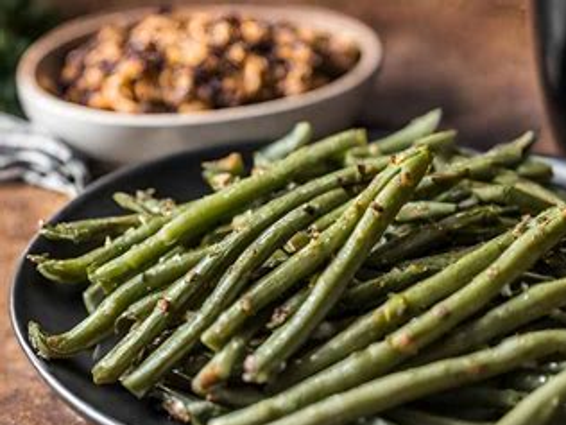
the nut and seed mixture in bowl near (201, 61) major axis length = 119 mm
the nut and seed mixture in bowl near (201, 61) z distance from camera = 796 mm
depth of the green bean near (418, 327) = 569 mm
